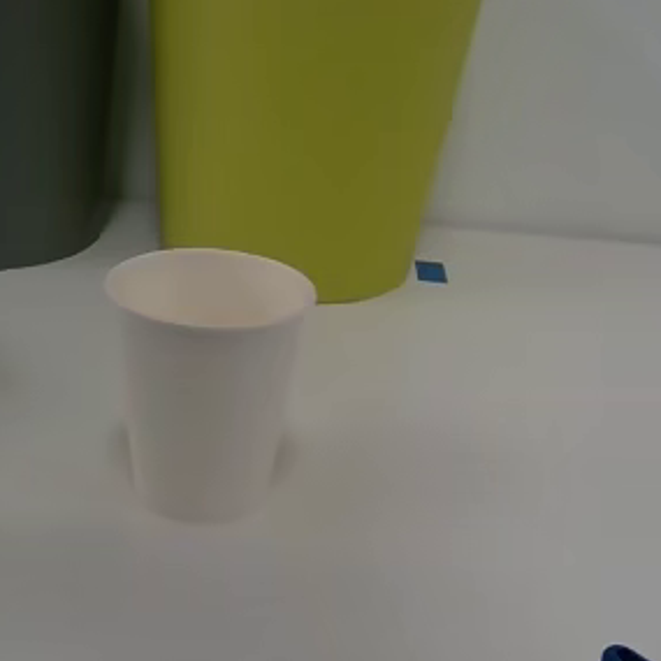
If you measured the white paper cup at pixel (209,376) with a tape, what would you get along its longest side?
0.101 m
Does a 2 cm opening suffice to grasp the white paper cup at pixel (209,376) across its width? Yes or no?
No
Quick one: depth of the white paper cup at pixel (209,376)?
0.290 m
